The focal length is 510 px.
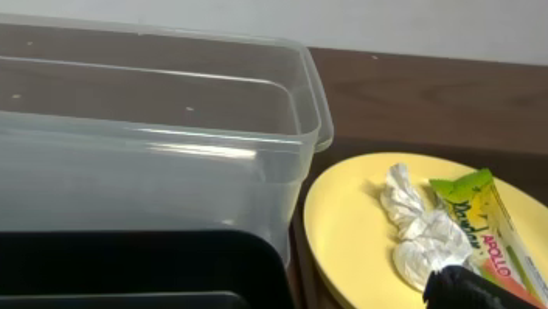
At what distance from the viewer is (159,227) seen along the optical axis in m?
0.296

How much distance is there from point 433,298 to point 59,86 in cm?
33.2

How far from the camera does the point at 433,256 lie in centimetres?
31.2

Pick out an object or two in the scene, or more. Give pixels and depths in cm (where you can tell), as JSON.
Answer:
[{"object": "clear tub", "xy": [28, 132]}, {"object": "black tray", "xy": [14, 302], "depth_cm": 26.4}, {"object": "crumpled white scrap", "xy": [416, 224], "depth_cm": 33.1}, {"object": "plate", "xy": [371, 272], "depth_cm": 32.8}]

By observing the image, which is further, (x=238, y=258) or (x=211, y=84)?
(x=211, y=84)

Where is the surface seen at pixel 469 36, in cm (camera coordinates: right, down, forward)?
(23.5, -14.4, 63.9)

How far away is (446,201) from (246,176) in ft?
0.573

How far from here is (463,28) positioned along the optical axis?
2.073ft

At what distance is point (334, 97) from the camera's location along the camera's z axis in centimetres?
52.2

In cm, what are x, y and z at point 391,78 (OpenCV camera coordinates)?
(12.8, -8.5, 57.7)

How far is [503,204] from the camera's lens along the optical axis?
0.369m

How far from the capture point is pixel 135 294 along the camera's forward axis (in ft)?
0.929

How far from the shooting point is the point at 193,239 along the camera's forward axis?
11.02 inches

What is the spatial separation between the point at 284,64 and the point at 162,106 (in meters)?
0.098

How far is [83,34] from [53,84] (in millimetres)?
48

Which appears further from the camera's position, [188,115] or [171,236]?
[188,115]

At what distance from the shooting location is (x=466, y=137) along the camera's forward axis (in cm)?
49.3

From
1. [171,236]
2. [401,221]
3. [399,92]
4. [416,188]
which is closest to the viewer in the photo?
[171,236]
